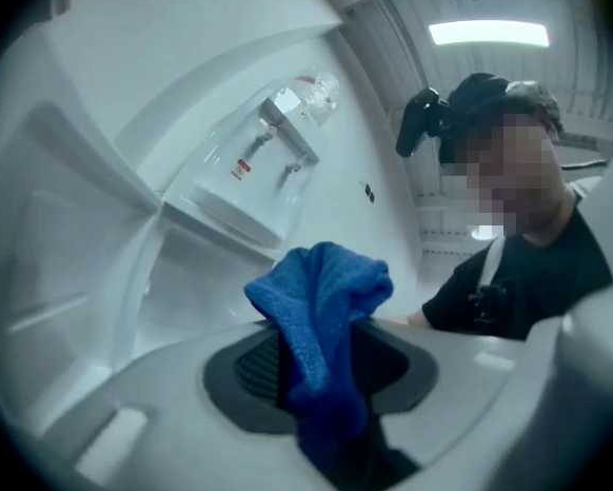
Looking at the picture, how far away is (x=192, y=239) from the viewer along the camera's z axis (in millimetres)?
288

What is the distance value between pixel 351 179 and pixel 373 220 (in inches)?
20.19

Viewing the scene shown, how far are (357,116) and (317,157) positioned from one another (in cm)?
125.0

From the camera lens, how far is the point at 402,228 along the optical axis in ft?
7.243

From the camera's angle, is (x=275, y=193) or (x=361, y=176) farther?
(x=361, y=176)

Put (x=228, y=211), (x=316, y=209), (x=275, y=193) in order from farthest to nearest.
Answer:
(x=316, y=209), (x=275, y=193), (x=228, y=211)

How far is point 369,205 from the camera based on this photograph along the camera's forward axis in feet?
4.534

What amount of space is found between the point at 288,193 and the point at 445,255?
15.595 ft

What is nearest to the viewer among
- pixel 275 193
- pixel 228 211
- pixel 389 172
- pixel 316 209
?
pixel 228 211

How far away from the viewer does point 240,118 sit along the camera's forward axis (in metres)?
0.276

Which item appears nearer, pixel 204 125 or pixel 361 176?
pixel 204 125

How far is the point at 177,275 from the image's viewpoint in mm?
287

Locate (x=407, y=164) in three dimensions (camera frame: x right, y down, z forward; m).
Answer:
(1.652, -1.321, 2.162)

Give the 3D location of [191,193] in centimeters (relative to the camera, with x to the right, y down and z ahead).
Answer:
(-20.2, -8.9, 23.6)

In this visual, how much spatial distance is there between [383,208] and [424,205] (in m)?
1.911

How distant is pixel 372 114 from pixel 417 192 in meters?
1.895

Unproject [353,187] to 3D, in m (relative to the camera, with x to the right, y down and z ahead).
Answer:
(0.369, -0.461, 1.175)

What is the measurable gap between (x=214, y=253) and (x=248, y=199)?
0.146 m

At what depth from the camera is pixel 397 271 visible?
218.6 centimetres

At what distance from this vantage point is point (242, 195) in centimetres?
34.0

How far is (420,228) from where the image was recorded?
10.692 feet

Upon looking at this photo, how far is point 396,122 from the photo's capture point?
169.4 centimetres
